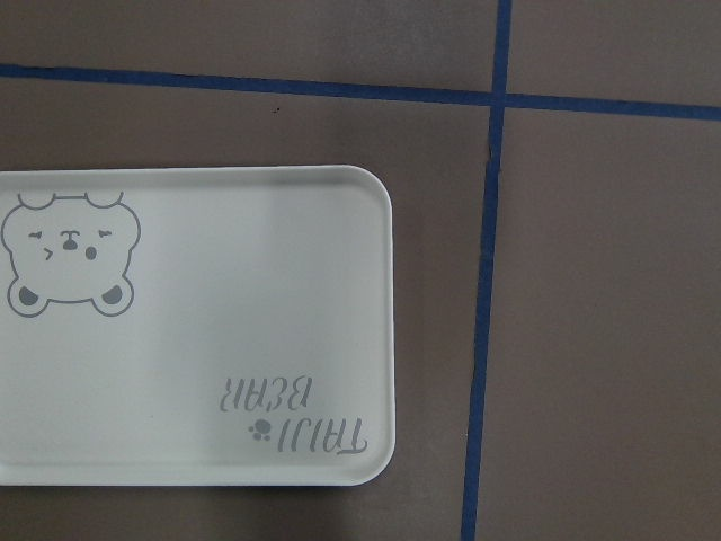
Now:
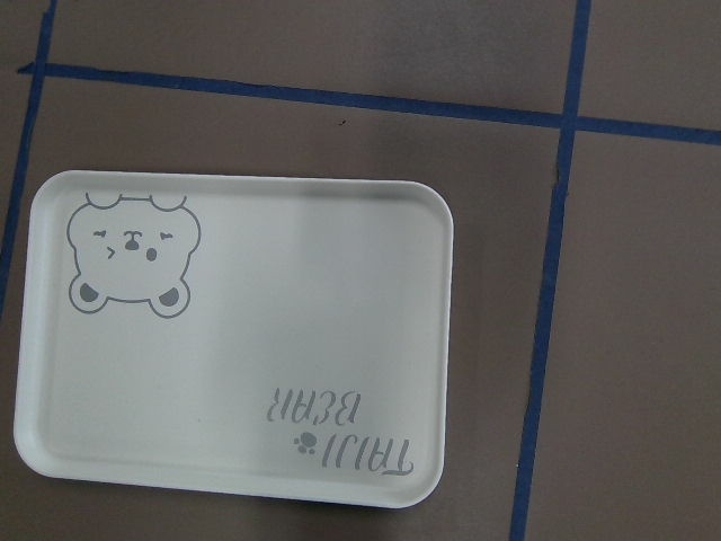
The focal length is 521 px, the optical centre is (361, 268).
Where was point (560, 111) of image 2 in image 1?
[489, 89]
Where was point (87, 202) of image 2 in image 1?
[19, 203]
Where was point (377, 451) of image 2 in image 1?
[331, 432]
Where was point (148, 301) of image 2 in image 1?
[90, 301]
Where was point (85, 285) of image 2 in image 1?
[23, 289]
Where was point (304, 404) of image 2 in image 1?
[256, 391]
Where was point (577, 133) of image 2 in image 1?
[506, 110]
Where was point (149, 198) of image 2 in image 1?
[84, 196]
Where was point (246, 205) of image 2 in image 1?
[184, 198]
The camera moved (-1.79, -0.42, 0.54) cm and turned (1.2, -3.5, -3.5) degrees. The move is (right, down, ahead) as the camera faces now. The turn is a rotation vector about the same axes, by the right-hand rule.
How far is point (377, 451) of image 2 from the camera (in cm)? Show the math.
Match in image 1: (331, 432)
Lens distortion: small
With the camera's turn undone = (331, 432) rotated by (-1.2, 3.5, 3.5) degrees = (352, 443)
Disparity in x = 352 - 377 = -25 px
Pixels from centre = 352 - 361 = -9 px
Depth = (focal length * move right - pixels from centre * move ahead) / disparity = (521 * (-1.79) - (-9) * 0.54) / (-25) = (-932.59 - (-4.86)) / (-25) = -927.73 / (-25) = 37.1 cm
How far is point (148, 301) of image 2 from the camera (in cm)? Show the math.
Match in image 1: (90, 301)
Lens distortion: small
With the camera's turn undone = (90, 301) rotated by (-1.2, 3.5, 3.5) degrees = (127, 296)
Disparity in x = 127 - 148 = -21 px
Pixels from centre = 127 - 361 = -234 px
Depth = (focal length * move right - pixels from centre * move ahead) / disparity = (521 * (-1.79) - (-234) * 0.54) / (-21) = (-932.59 - (-126.36)) / (-21) = -806.23 / (-21) = 38.4 cm
